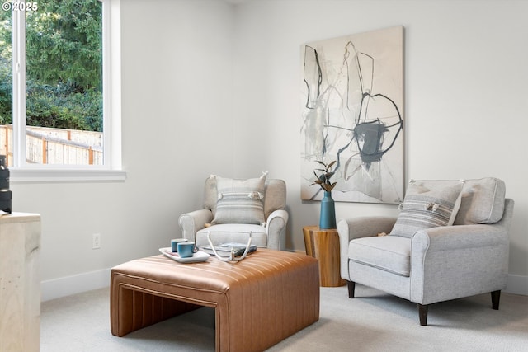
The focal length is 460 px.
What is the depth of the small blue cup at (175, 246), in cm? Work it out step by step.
Endpoints: (170, 241), (188, 241)
Real size ≈ 10.2 cm
Size in pixels = 188 - 170 = 18 px
Depth = focal length * real size / size in pixels = 460 * 10.2 / 18 = 260.7 cm
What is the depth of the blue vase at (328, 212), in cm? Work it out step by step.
Endpoints: (327, 191), (327, 229)
Real size ≈ 31.4 cm
Size in pixels = 229 - 191 = 38 px
Depth = focal length * real size / size in pixels = 460 * 31.4 / 38 = 380.1 cm
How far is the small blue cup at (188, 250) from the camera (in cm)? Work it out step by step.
Endpoints: (177, 250), (197, 250)
Real size ≈ 10.7 cm
Size in pixels = 197 - 177 = 20 px
Depth = focal length * real size / size in pixels = 460 * 10.7 / 20 = 246.1 cm
